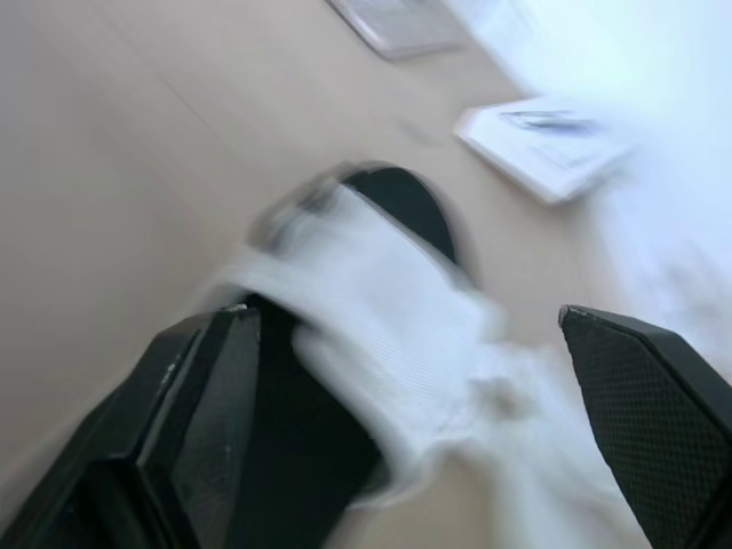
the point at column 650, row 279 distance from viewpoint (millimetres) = 335
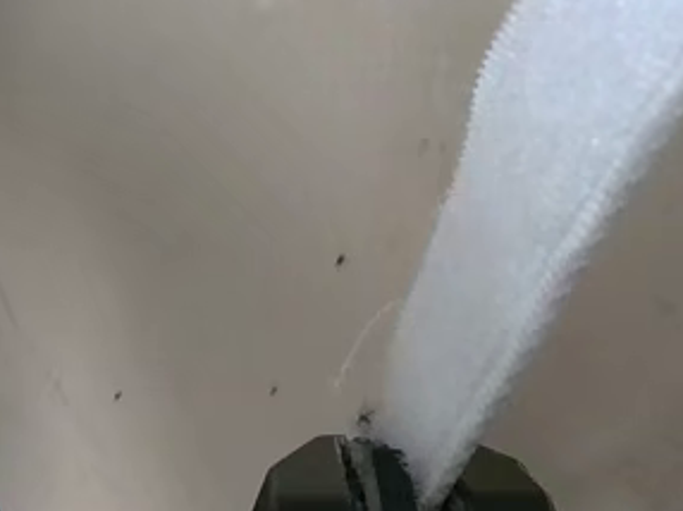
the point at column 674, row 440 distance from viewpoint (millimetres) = 96
